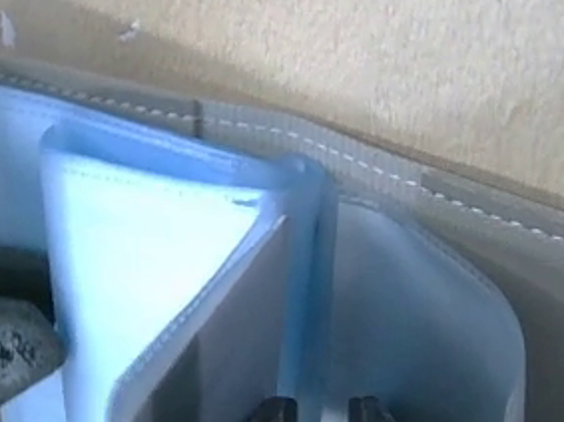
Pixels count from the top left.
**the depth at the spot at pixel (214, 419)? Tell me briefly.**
I'd estimate 0.117 m.

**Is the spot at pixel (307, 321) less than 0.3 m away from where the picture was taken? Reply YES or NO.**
YES

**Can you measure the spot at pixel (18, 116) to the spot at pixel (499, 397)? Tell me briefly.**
Approximately 0.102 m.

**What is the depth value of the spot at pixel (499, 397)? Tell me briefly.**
I'd say 0.127 m.

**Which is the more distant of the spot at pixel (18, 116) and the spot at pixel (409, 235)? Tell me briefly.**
The farther one is the spot at pixel (18, 116).

